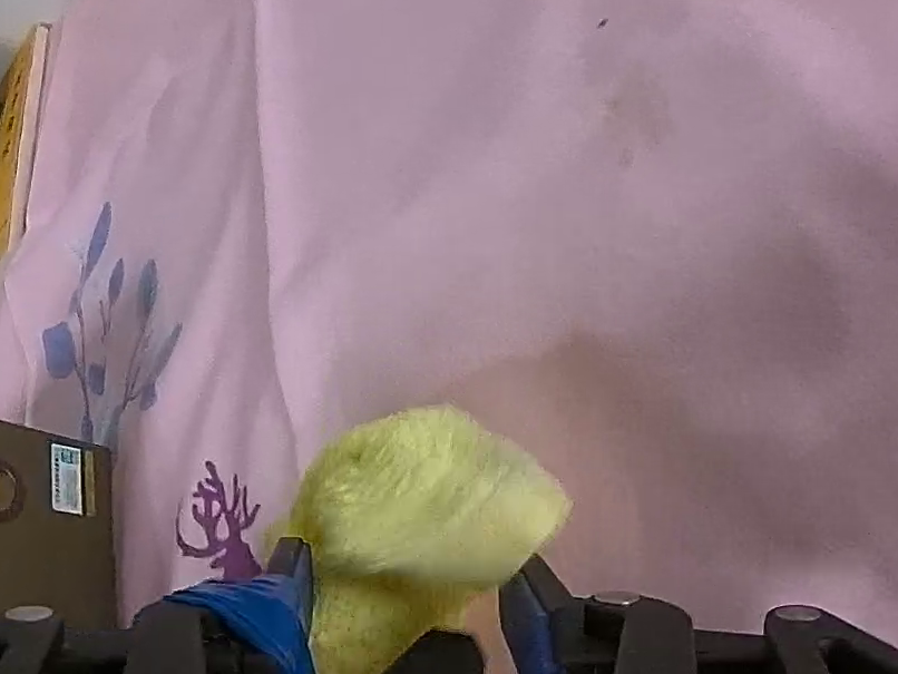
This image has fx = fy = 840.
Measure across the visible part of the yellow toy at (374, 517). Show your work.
Real size ~ 3.8 cm
Edge pixels: (319, 455), (462, 615)
Apparent size = sqrt((462 - 319)**2 + (615 - 455)**2) = 215 px
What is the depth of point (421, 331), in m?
0.222
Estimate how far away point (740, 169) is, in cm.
16.3
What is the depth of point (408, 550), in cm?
13.4
